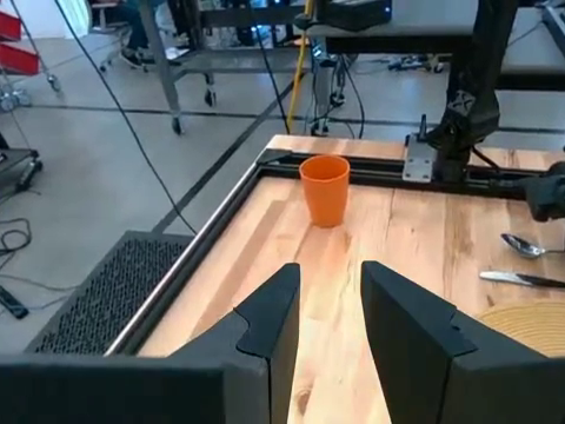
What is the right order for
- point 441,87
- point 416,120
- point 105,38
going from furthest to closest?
point 105,38, point 441,87, point 416,120

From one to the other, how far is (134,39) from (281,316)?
5.191 metres

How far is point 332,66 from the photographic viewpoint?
108.4cm

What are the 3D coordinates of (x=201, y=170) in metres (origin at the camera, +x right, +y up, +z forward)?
(-0.535, 0.278, 2.568)

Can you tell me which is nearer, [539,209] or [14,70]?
[539,209]

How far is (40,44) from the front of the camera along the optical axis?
5.054 metres

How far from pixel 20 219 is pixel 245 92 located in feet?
7.173

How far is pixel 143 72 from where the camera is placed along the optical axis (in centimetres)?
452.7

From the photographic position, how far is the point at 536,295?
1.585ft

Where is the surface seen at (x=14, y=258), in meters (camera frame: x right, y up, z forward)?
(-1.391, -0.242, 2.016)

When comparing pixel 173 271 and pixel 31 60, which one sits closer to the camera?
pixel 173 271

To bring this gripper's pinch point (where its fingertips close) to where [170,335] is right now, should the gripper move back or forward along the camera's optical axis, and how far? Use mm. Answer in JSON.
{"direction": "forward", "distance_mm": 399}

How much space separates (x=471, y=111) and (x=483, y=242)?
203 millimetres

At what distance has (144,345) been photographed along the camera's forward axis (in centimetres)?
49.9

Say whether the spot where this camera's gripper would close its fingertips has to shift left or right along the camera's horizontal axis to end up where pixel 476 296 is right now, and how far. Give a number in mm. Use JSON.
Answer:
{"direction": "right", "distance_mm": 243}

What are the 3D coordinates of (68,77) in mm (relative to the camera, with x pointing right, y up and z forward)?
(-2554, 1613, 4642)

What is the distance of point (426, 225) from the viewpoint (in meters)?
0.617

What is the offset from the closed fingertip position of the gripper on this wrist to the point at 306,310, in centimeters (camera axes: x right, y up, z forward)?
(1.9, -11.3, 40.5)

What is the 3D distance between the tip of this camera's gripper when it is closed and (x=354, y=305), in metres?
0.422

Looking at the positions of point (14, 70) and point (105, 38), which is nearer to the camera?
point (14, 70)

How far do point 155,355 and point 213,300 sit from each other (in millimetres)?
103

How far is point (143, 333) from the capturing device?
50.6 centimetres

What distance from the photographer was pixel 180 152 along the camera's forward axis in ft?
9.247

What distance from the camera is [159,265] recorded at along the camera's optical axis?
3.087ft

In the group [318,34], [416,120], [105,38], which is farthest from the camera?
[105,38]

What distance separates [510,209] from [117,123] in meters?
3.421

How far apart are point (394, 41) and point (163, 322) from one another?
778 millimetres
